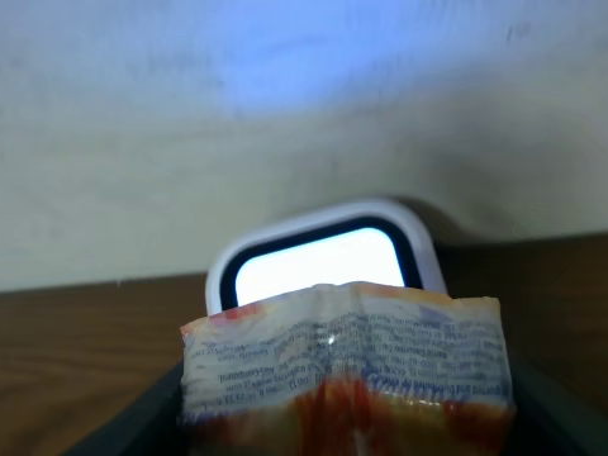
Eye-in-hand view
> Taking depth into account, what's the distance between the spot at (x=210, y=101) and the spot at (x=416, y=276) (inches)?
roughly 4.0 inches
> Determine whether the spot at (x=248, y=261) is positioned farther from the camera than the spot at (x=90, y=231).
no
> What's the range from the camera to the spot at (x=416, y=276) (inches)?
roughly 5.6 inches
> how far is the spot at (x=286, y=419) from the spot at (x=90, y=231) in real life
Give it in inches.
roughly 8.2 inches
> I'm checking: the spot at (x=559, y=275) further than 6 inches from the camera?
yes
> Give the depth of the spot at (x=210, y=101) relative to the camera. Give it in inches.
roughly 6.3 inches
